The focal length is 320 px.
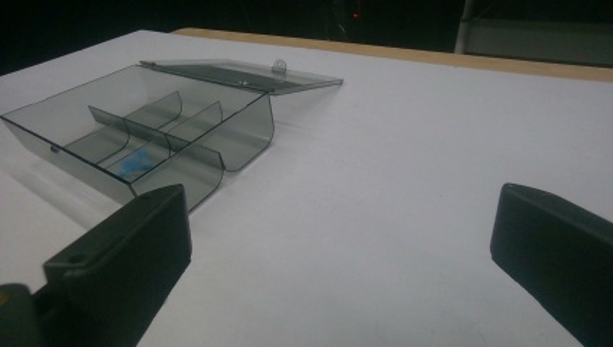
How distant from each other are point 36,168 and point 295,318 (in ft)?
0.894

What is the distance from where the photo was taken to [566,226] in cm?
6.9

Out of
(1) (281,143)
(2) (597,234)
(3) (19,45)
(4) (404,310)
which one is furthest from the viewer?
(3) (19,45)

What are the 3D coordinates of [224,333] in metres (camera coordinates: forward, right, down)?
(0.148, -0.039, 0.076)

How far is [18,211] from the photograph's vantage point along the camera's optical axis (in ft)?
0.754

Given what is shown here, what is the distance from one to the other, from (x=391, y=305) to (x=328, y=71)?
307 millimetres

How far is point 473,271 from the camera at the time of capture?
164 mm

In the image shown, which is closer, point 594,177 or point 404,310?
point 404,310

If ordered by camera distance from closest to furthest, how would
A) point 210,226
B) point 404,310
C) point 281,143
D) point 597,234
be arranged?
point 597,234 < point 404,310 < point 210,226 < point 281,143

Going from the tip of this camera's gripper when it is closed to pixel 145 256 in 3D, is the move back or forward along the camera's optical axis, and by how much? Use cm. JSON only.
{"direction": "back", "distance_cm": 4.7}

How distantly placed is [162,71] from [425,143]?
0.854ft

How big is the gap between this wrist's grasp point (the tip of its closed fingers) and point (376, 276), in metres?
0.077

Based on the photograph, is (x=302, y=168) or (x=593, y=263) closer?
(x=593, y=263)

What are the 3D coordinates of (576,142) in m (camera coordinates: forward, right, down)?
(0.243, 0.210, -0.024)

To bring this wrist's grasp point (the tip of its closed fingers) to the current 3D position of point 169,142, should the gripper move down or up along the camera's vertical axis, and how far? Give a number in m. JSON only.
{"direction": "up", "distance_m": 0.031}

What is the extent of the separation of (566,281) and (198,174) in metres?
0.192

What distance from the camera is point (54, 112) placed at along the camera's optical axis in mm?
280

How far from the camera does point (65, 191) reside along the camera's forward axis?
245 mm

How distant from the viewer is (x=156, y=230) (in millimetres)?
70

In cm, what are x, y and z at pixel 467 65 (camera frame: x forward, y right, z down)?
(40.6, 21.0, -14.0)

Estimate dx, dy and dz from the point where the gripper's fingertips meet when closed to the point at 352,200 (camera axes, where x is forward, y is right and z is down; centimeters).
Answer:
(9.9, 2.2, 1.2)

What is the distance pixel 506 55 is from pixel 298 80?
1587 millimetres

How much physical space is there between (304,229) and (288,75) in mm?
244

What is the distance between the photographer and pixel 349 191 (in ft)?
0.717

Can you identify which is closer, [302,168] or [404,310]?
[404,310]

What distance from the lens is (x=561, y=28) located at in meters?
1.328

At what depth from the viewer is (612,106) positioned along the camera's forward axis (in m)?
0.279
